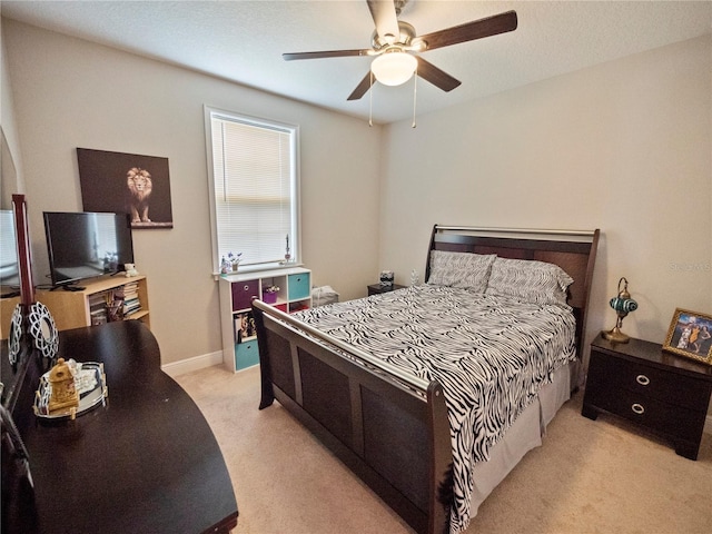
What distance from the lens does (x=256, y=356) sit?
3236 mm

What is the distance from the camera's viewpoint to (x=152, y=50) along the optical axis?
8.00 ft

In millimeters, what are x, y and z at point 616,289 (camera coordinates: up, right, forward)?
(-183, 2094, 2623)

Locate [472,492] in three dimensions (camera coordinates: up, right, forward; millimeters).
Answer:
(-1024, 529, 1485)

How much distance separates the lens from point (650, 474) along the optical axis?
1.91m

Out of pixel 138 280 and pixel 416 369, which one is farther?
pixel 138 280

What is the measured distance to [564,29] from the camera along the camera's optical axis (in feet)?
6.89

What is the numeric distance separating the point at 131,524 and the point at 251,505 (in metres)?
1.26

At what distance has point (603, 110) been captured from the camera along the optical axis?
8.55 feet

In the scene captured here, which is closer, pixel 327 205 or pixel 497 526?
pixel 497 526

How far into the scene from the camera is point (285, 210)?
363cm

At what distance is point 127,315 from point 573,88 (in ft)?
13.2

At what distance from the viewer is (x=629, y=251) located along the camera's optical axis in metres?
2.56

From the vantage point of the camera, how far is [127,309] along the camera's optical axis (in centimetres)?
249

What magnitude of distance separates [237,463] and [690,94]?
384 cm

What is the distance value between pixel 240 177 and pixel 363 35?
1742mm

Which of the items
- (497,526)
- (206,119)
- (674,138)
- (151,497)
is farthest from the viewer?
(206,119)

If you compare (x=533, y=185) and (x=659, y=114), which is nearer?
(x=659, y=114)

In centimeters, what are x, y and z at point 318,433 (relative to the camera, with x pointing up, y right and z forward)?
(-101, -23, 198)

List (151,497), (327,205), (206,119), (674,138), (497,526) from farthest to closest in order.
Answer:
1. (327,205)
2. (206,119)
3. (674,138)
4. (497,526)
5. (151,497)

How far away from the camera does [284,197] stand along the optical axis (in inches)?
142

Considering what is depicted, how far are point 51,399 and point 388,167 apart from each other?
394 centimetres

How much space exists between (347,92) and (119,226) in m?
2.33
